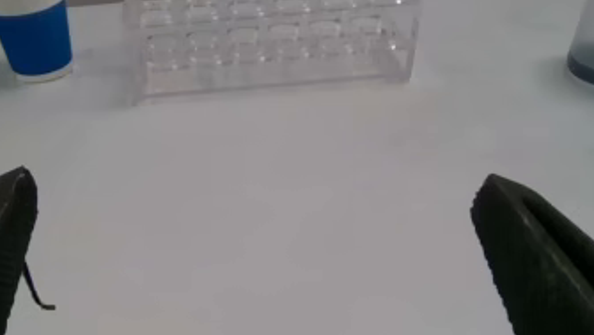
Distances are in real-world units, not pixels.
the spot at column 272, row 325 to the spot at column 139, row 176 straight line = 16.1 cm
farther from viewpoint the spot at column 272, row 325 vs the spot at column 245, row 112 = the spot at column 245, row 112
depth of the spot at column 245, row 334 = 29.5 cm
